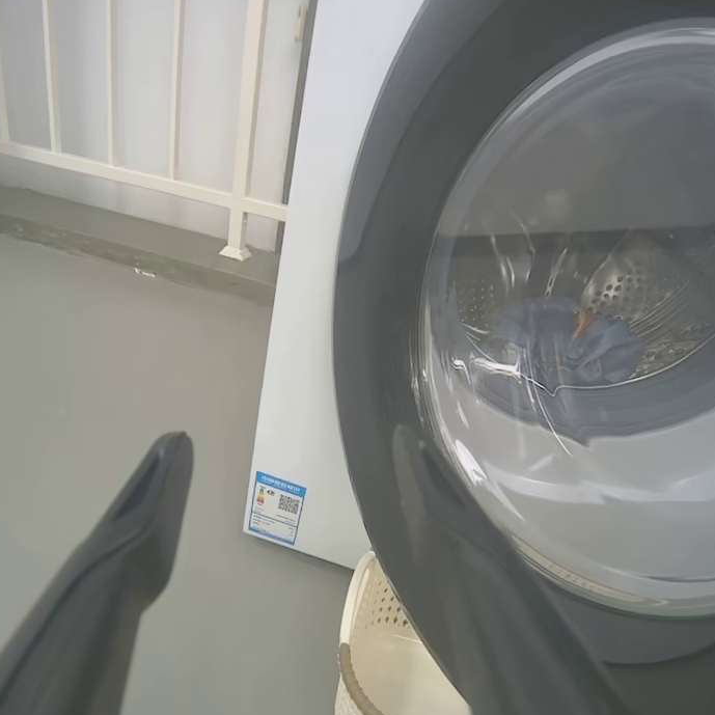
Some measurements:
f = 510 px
In the real world, how wide is the blue label sticker?
1) 10.9 cm
2) 6.3 cm
3) 18.9 cm
Answer: 2) 6.3 cm
I need the actual distance from the blue label sticker to the white railing, not the on-screen one.
1) 99.6 cm
2) 153.8 cm
Answer: 1) 99.6 cm
What depth would a depth sensor at the camera report for the blue label sticker?
1) 39.5 cm
2) 62.0 cm
Answer: 2) 62.0 cm
What's the depth to the white railing?
1) 123.8 cm
2) 243.4 cm
3) 88.3 cm
4) 173.6 cm
Answer: 1) 123.8 cm
